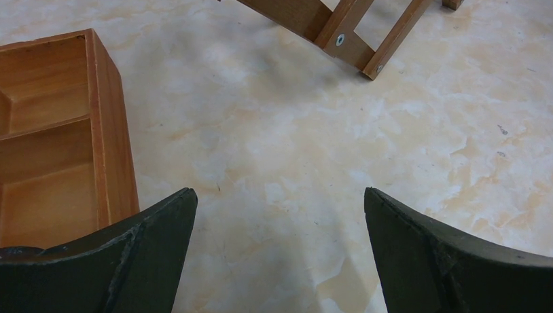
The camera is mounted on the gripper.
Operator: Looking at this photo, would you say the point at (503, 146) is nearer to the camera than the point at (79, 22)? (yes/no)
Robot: yes
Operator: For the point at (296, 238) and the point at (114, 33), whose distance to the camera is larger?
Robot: point at (114, 33)
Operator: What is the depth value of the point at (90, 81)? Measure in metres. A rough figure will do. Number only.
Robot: 0.20
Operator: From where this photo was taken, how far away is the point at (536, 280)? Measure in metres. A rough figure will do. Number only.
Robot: 0.05
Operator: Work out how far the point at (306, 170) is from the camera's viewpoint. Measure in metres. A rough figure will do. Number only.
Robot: 0.22
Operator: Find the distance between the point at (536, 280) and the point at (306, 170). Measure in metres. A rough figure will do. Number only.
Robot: 0.17
